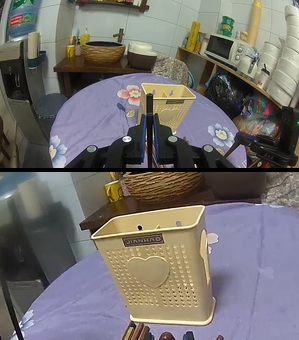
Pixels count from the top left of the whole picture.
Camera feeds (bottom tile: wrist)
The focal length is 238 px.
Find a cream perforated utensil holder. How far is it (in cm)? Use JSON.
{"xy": [164, 277], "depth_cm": 29.7}
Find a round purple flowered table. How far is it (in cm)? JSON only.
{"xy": [283, 281], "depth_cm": 35.9}
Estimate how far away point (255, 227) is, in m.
0.531
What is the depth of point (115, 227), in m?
0.340
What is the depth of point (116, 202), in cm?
117.3
